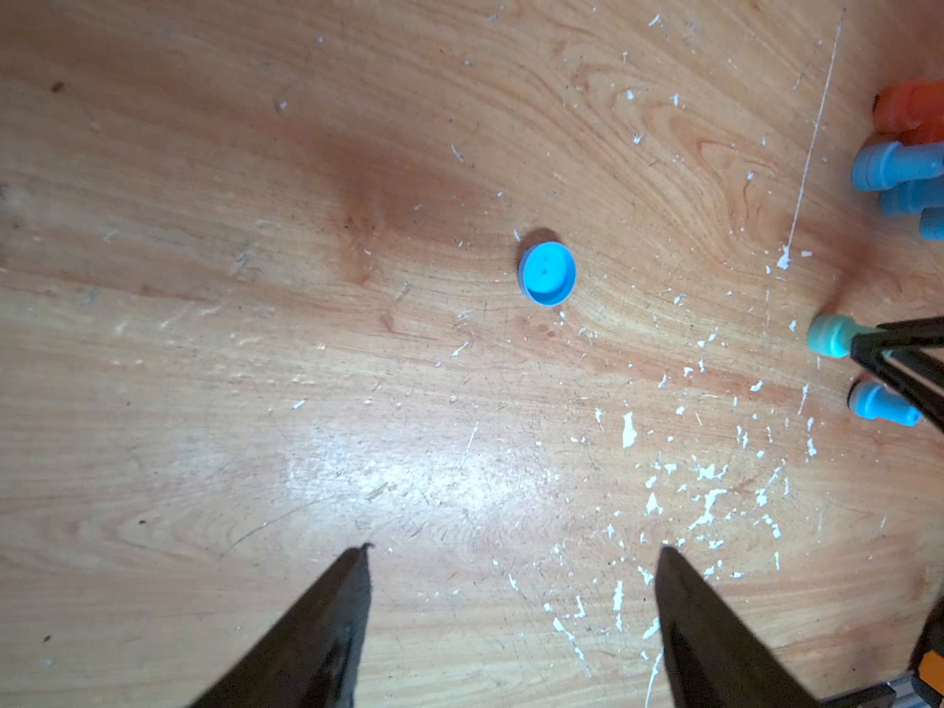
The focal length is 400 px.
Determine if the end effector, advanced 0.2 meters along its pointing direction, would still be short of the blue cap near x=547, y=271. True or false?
False.

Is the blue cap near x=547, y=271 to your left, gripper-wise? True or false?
False.

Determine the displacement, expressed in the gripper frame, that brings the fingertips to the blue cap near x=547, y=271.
Right: 0.018 meters, up: 0.033 meters, forward: 0.113 meters.

